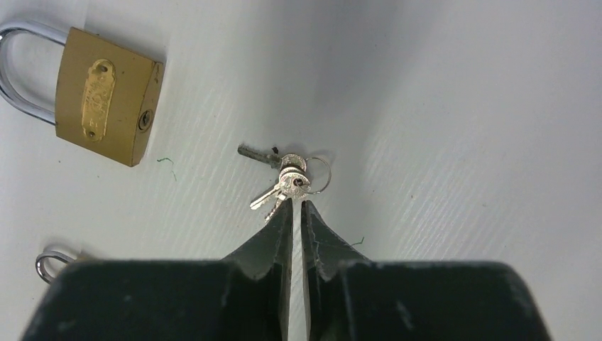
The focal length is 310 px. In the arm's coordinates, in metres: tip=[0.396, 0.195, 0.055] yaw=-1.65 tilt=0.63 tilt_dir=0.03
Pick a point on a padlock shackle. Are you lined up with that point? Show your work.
Padlock shackle: pixel (32, 28)
Where the gripper would land, going straight down: (302, 180)
Error right in the picture: about -0.160 m
Error up in the picture: about 0.090 m
Picture right, in the arm's axes = (cos(yaw), sin(yaw)) = (cos(-1.65), sin(-1.65)) = (-0.079, -0.997)
Picture up, in the arm's axes = (-sin(yaw), cos(yaw)) = (0.997, -0.079)
Move = error right * picture right + error up * picture up = -0.160 * (-0.079, -0.997) + 0.090 * (0.997, -0.079) = (0.102, 0.152) m
Target = tip + move = (0.396, 0.195) + (0.102, 0.152) = (0.498, 0.347) m
Distance to move = sqrt(0.102^2 + 0.152^2) = 0.183 m
Lined up (within 0.02 m)? 0.183 >= 0.02, so no
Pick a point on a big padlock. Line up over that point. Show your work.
Big padlock: pixel (109, 81)
Where the gripper would land, going straight down: (302, 180)
Error right in the picture: about -0.108 m
Error up in the picture: about 0.060 m
Picture right, in the arm's axes = (cos(yaw), sin(yaw)) = (cos(-1.65), sin(-1.65)) = (-0.079, -0.997)
Picture up, in the arm's axes = (-sin(yaw), cos(yaw)) = (0.997, -0.079)
Move = error right * picture right + error up * picture up = -0.108 * (-0.079, -0.997) + 0.060 * (0.997, -0.079) = (0.068, 0.103) m
Target = tip + move = (0.396, 0.195) + (0.068, 0.103) = (0.464, 0.298) m
Distance to move = sqrt(0.068^2 + 0.103^2) = 0.123 m
Lined up before moving (within 0.02 m)? 0.123 >= 0.02, so no
